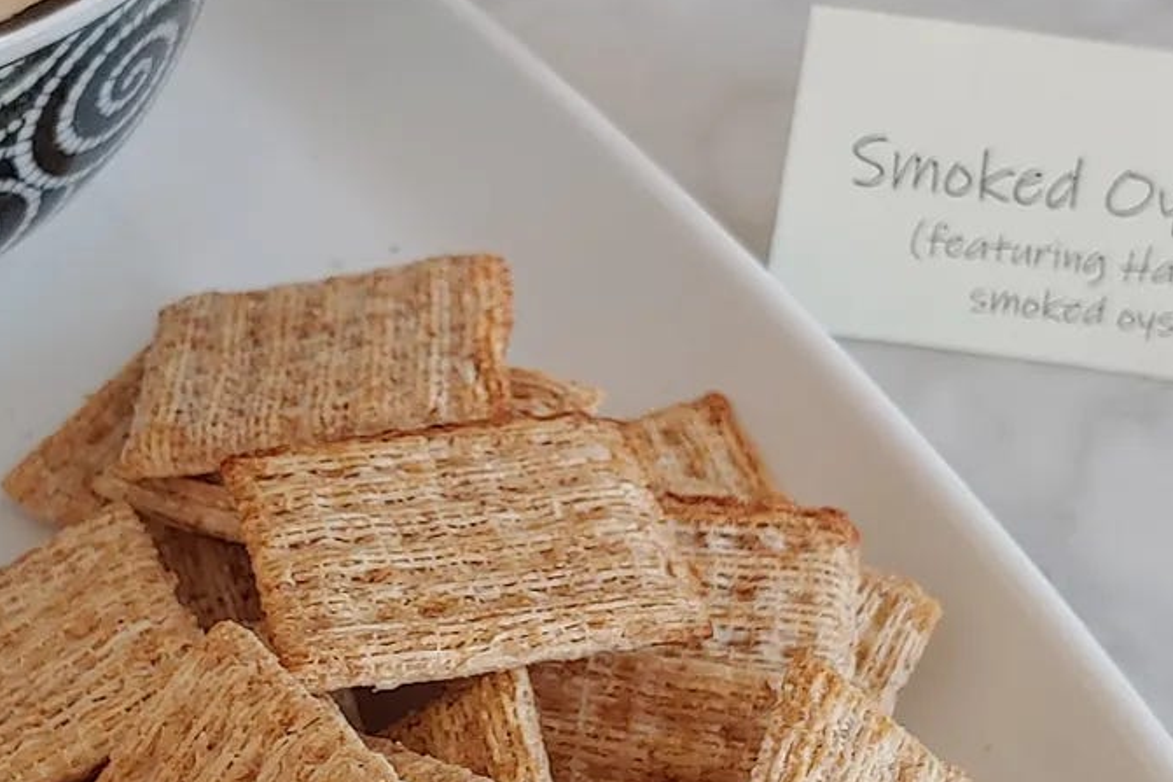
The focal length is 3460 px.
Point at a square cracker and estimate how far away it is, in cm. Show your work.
Position in the image: (462, 551)
Edge pixels: (249, 551), (677, 551)
Span in the image = 677 − 249 = 428 px
Real span ≈ 4.6 cm
Distance from the camera = focal length × real span / span in the image = 3460 × 4.6 / 428 = 37.2 cm
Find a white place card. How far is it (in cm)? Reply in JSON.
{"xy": [1158, 214], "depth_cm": 41.9}
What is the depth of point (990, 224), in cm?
42.3
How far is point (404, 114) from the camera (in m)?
0.448
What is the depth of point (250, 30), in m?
0.463
